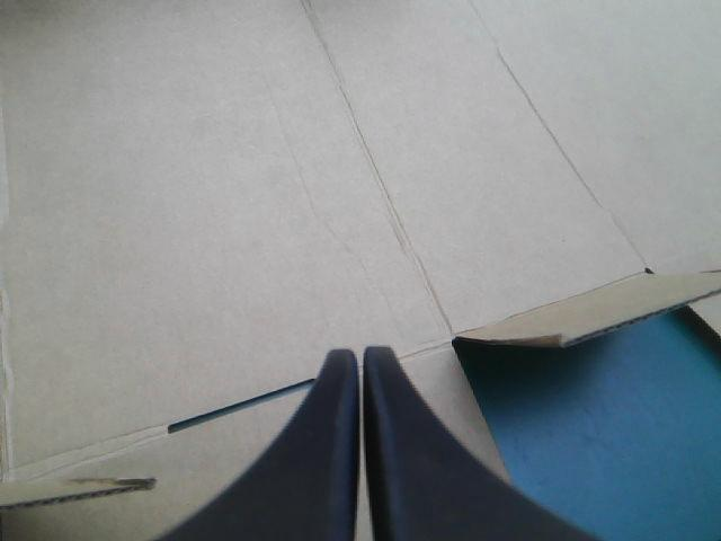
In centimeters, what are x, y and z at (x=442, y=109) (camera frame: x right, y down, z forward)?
(4.8, -7.4, 31.1)

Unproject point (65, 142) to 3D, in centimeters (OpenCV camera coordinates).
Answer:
(-14.7, -5.1, 28.6)

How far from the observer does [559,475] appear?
22.2 cm

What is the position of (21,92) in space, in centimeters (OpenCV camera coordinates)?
(-17.8, -8.0, 29.9)

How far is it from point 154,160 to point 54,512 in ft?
0.527

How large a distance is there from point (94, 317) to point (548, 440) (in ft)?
0.647

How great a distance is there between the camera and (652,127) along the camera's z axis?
1.026 feet

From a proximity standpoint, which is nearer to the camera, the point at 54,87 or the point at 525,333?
the point at 525,333

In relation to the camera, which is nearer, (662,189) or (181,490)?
(181,490)

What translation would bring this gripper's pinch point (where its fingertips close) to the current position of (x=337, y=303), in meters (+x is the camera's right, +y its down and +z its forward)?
(-0.010, -0.004, 0.131)

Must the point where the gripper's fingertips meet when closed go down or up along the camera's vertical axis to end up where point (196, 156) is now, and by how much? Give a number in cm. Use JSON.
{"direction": "up", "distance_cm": 7.6}

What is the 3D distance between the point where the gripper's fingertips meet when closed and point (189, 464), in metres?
0.128

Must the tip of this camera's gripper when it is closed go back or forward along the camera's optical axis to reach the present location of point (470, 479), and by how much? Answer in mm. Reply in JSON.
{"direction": "back", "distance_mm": 50}

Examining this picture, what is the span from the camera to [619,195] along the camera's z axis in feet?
0.948

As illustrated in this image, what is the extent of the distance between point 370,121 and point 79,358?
0.182 meters

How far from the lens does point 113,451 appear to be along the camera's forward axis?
21.7 centimetres

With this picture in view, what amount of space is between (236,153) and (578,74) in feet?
0.668

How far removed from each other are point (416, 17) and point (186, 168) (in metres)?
0.172

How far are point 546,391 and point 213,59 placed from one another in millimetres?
247

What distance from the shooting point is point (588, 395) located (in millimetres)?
238

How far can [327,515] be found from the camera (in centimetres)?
6.2

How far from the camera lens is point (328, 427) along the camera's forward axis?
0.277ft

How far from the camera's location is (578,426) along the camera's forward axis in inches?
9.11

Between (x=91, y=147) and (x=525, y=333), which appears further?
(x=91, y=147)

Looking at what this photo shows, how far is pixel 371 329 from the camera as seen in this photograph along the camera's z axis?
246 mm
